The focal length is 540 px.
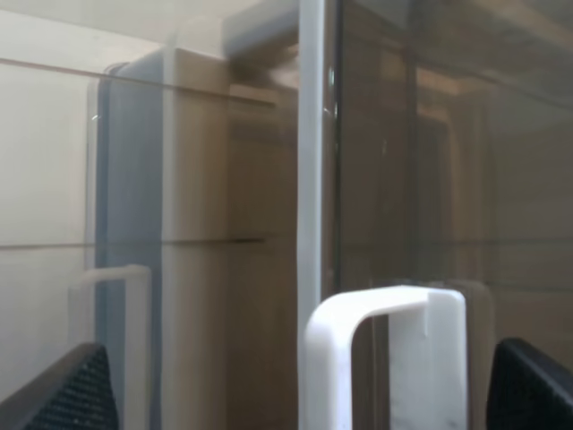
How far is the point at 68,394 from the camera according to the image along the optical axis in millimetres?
96

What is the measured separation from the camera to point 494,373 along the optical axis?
0.375 feet

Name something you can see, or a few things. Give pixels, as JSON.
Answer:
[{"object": "white handle", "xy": [429, 359]}]

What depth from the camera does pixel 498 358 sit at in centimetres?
11.1

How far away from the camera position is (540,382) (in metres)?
0.095

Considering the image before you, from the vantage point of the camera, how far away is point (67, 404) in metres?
0.096
